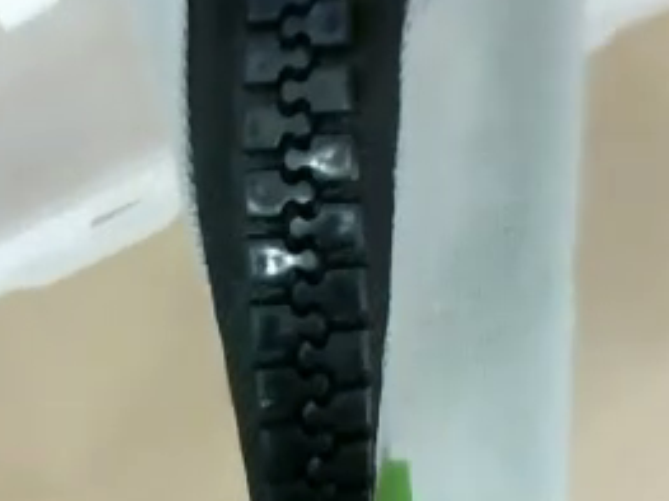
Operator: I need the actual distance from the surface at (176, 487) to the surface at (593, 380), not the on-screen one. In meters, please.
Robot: roughly 0.266 m
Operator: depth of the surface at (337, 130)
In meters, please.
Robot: roughly 0.097 m
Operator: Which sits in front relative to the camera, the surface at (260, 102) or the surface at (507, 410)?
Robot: the surface at (260, 102)
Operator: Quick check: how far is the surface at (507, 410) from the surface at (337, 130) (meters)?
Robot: roughly 0.087 m
